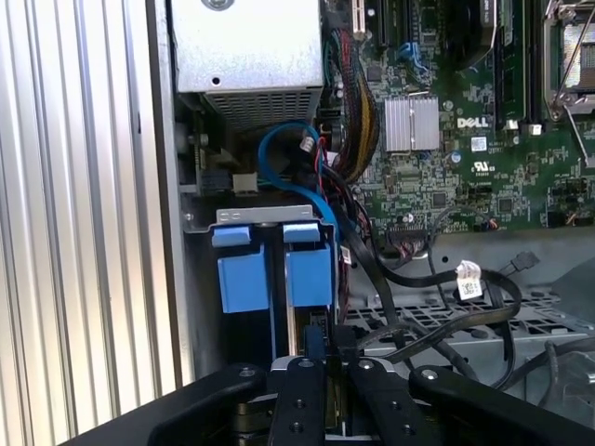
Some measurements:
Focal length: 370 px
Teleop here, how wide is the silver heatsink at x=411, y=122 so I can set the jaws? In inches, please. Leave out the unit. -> 1.7
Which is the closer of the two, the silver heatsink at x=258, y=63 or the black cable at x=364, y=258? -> silver heatsink
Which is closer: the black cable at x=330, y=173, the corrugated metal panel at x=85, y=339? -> black cable
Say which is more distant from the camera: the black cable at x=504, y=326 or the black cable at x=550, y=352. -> black cable at x=504, y=326
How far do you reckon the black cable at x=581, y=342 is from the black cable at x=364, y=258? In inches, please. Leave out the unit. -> 5.2
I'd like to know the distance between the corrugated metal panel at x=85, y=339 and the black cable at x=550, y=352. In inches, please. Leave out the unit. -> 13.8
